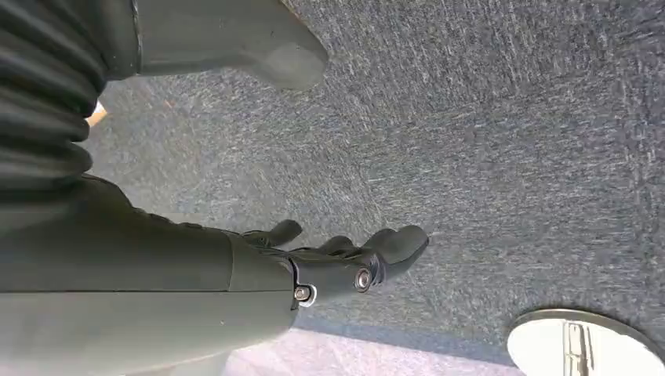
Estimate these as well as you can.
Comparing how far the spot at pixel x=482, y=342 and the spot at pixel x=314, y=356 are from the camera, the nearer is the spot at pixel x=482, y=342.
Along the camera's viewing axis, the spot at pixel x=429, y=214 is 81.5 cm out.
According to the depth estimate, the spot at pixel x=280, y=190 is 101.9 cm from the camera.
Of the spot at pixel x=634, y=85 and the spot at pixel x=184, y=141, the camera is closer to the spot at pixel x=634, y=85.
